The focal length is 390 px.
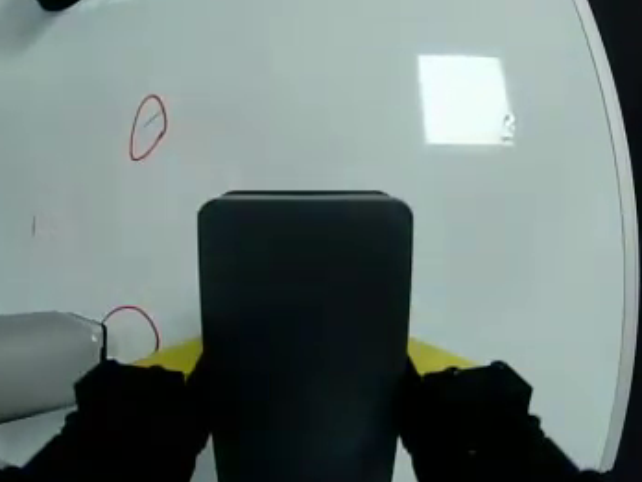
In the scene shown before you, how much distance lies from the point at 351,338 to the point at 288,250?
0.027 metres

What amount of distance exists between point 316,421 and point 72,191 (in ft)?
0.786

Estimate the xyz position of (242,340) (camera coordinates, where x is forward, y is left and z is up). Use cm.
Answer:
(9.2, 1.9, -2.5)

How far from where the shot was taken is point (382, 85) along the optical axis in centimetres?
23.1

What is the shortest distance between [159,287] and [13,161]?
0.171 meters

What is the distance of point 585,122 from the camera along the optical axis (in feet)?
0.740

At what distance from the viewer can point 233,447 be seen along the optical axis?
0.095 m

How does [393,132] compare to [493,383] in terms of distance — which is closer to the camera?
[493,383]

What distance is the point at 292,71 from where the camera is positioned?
0.233 meters

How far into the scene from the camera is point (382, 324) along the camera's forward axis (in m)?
0.094

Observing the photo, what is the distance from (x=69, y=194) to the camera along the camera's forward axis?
0.775 feet

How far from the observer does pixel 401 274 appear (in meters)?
0.093

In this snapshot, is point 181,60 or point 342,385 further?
point 181,60

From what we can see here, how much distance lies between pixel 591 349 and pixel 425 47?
0.244 metres

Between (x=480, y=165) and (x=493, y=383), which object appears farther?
(x=480, y=165)

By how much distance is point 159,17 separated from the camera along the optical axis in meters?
0.237

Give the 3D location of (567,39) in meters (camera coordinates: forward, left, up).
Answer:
(0.227, -0.195, 0.147)

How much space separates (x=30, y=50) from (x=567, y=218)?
1.475 ft

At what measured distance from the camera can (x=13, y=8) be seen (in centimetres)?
24.3

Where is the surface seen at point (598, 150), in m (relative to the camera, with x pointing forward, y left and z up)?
(0.225, -0.204, 0.058)

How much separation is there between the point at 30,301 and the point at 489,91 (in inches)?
14.46
